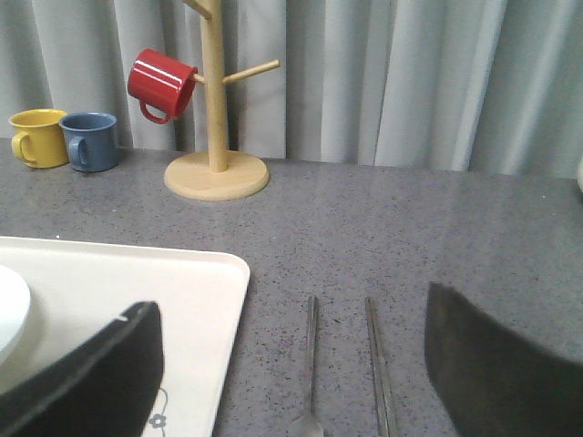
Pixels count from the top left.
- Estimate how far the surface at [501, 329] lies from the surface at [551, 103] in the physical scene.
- It comes to 687 mm.
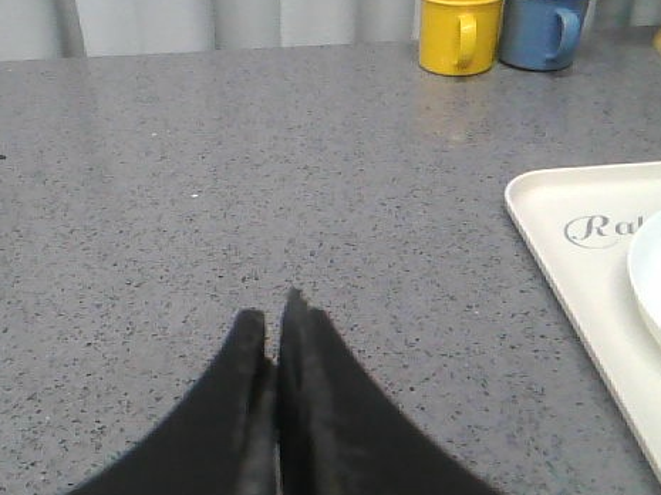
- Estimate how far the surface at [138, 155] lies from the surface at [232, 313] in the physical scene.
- It comes to 199 mm.
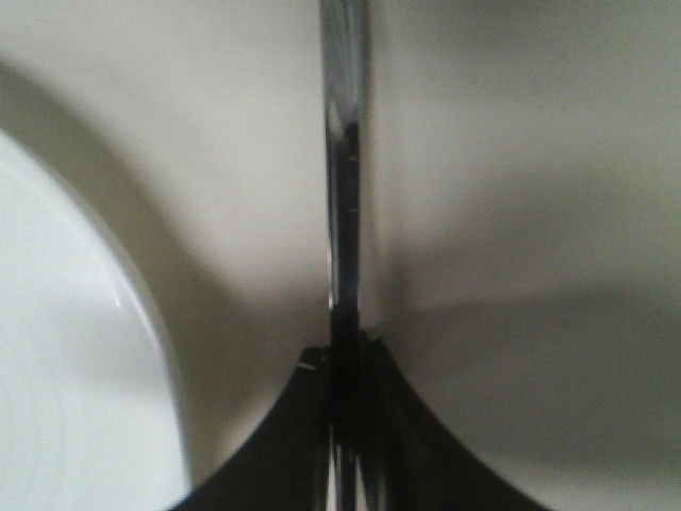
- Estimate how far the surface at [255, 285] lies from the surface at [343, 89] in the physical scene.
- It comes to 50 mm.
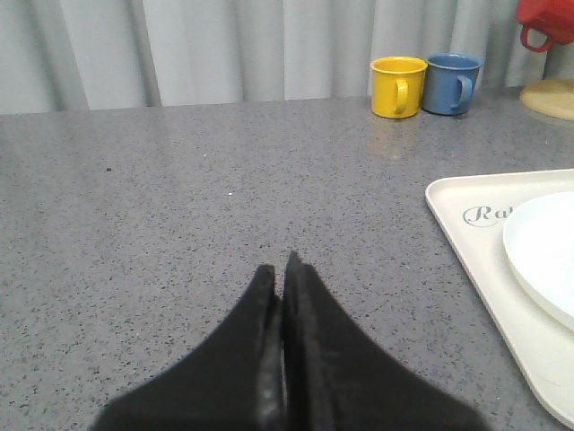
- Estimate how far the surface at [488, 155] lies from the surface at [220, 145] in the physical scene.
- It comes to 328 mm.
